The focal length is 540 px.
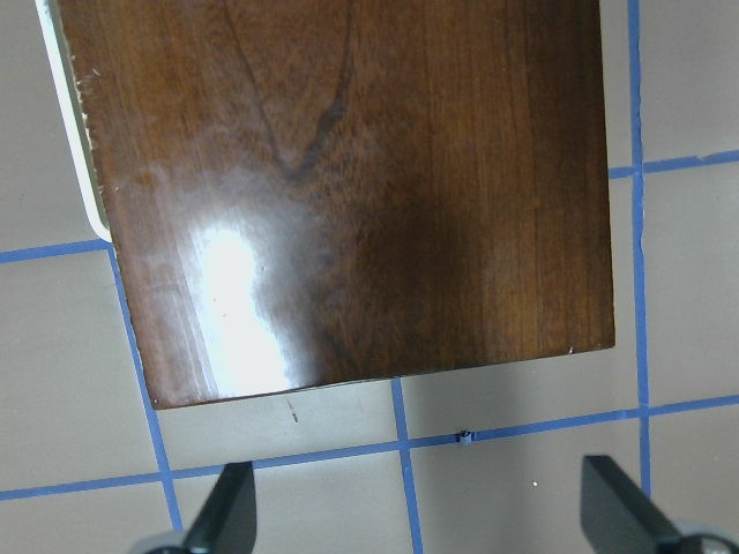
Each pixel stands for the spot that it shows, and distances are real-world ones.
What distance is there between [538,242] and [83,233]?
16.09 inches

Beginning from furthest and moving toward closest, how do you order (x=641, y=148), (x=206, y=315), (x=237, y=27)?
(x=641, y=148)
(x=206, y=315)
(x=237, y=27)

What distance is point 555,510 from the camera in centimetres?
56.0

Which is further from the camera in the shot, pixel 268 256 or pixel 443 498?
pixel 443 498

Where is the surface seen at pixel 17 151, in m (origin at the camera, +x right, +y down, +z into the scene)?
(-0.316, -0.114, 0.475)

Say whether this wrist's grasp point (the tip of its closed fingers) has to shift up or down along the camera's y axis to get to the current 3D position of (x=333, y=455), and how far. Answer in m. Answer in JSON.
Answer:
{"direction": "down", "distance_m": 0.121}

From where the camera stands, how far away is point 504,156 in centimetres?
27.7

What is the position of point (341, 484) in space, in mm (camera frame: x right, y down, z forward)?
(-32, 210, 549)

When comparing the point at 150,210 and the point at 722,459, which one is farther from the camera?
the point at 722,459

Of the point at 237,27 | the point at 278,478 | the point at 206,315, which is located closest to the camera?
the point at 237,27

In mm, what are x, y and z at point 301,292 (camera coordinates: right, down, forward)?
(-38, 7, 289)

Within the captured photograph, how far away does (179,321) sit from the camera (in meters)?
0.290

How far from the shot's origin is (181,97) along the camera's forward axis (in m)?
0.266

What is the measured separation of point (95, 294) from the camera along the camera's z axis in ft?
1.648

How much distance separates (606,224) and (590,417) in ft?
1.047

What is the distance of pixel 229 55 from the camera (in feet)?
0.863

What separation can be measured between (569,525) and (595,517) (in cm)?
49.6

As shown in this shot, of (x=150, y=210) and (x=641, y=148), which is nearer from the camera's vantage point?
(x=150, y=210)

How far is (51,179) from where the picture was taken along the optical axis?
1.575 ft

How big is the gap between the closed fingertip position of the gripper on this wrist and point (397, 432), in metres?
0.390

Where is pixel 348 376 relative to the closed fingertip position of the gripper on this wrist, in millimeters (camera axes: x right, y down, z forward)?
(-26, -3, 140)

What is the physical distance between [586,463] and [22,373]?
0.546 m

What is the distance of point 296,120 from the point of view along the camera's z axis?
0.270 meters

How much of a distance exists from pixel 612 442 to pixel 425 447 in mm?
191

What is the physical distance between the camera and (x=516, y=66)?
10.55 inches

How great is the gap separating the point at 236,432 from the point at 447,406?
212 millimetres

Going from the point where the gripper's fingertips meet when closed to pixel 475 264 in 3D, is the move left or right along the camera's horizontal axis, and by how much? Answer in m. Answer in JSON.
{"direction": "right", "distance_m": 0.043}
